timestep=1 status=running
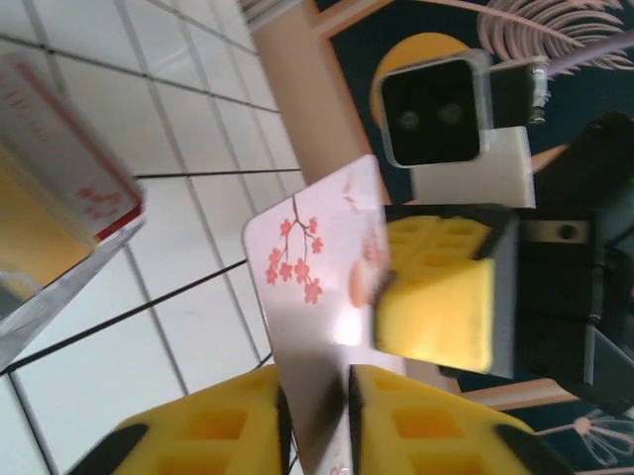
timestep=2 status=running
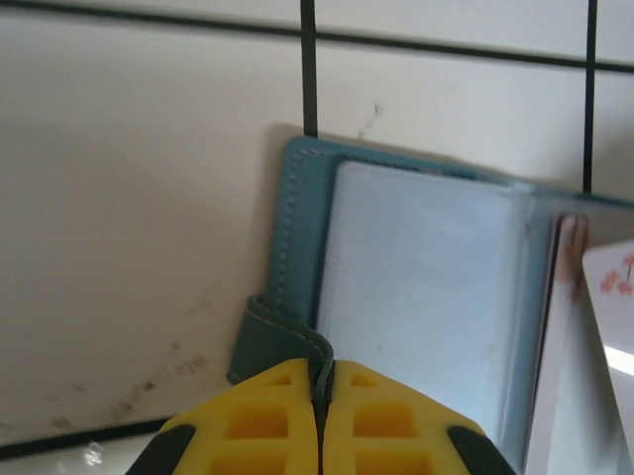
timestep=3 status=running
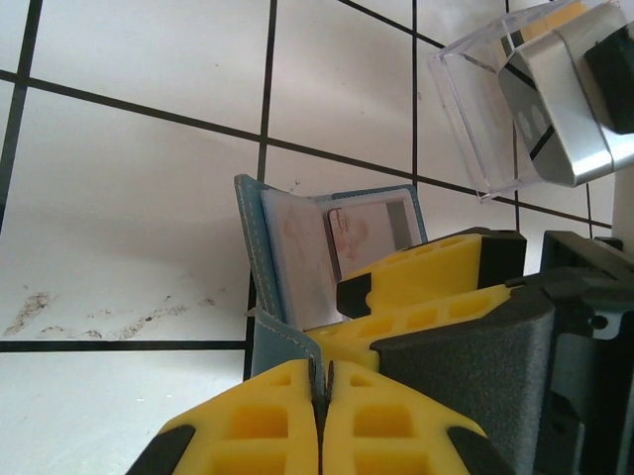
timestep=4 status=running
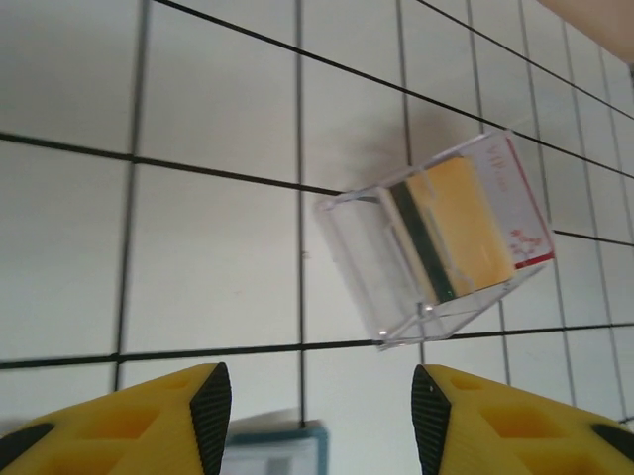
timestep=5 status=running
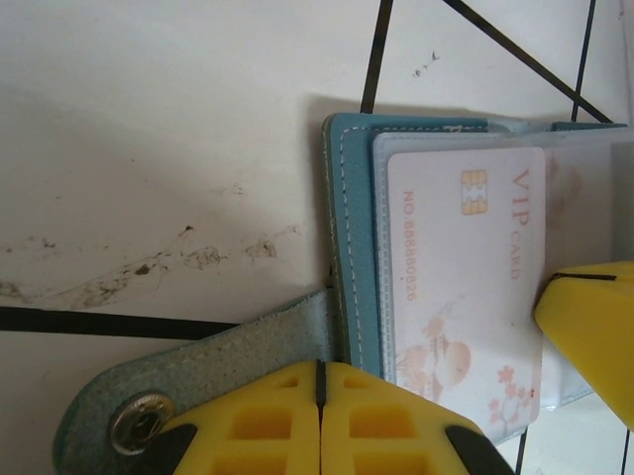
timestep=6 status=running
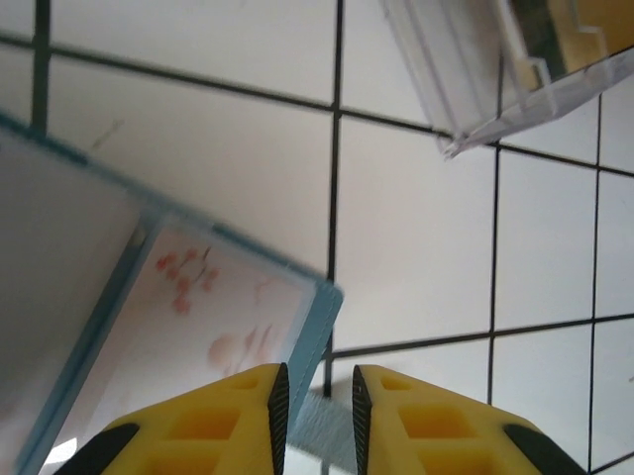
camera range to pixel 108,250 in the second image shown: 9.3 cm
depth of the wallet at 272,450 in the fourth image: 20.6 cm
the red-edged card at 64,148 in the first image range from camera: 18.8 cm
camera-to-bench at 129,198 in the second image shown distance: 9.4 cm
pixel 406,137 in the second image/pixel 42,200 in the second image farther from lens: Pixel 406,137 in the second image
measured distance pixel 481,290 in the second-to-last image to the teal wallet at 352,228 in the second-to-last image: 4.6 cm
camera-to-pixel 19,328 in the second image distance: 8.9 cm
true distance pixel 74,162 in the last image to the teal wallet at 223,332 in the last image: 6.8 cm
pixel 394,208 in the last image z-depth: 17.4 cm
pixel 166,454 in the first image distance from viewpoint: 5.8 cm
